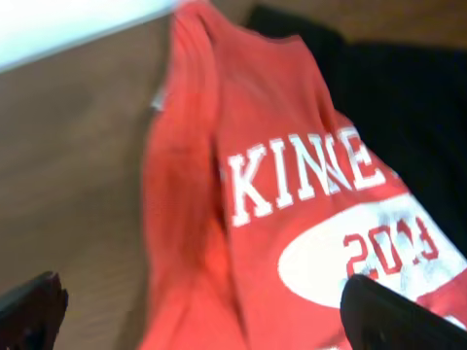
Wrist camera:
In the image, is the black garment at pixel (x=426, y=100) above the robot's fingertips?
yes
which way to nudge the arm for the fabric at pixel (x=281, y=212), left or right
right
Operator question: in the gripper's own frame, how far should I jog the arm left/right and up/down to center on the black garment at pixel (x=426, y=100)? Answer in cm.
15.9 centimeters to the right, 2.6 centimeters up
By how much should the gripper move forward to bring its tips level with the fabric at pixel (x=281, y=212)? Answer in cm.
8.2 centimeters
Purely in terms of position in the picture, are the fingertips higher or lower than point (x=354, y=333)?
higher
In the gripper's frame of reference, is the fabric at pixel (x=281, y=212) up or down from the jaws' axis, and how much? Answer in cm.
2.3 centimeters down
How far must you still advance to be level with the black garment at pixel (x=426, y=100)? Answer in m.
0.154 meters
